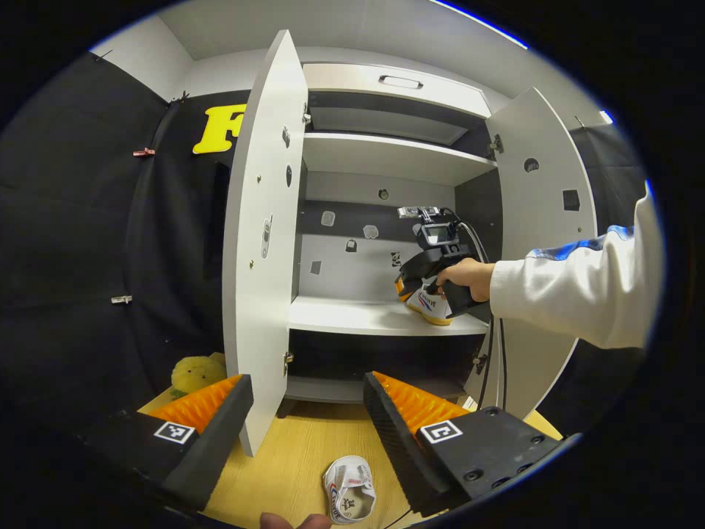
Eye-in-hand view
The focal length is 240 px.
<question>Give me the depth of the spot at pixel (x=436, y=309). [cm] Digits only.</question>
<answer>48.7</answer>
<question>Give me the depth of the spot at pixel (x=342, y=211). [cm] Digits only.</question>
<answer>69.9</answer>
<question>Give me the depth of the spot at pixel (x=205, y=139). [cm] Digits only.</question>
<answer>71.3</answer>
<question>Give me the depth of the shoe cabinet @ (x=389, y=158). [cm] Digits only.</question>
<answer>53.2</answer>
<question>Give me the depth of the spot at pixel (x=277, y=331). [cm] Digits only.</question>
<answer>34.9</answer>
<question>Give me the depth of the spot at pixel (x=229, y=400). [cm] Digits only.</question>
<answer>9.8</answer>
